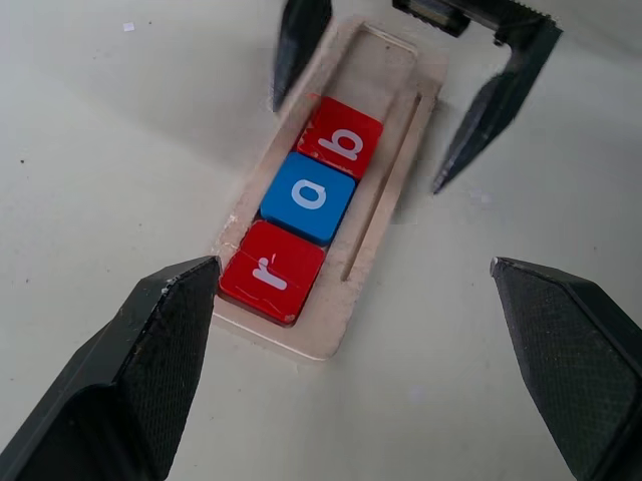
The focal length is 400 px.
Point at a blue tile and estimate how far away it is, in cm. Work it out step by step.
Location: (306, 200)
Endpoints: (272, 181), (342, 214)
Span in the image = √((342 - 272)² + (214 - 181)²) = 77 px
Real span ≈ 3.1 cm
Depth = focal length × real span / span in the image = 400 × 3.1 / 77 = 16.1 cm
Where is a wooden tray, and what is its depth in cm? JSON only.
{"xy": [362, 67], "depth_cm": 19.5}
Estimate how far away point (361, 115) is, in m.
0.177
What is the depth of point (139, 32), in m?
0.181
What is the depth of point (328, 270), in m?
0.158
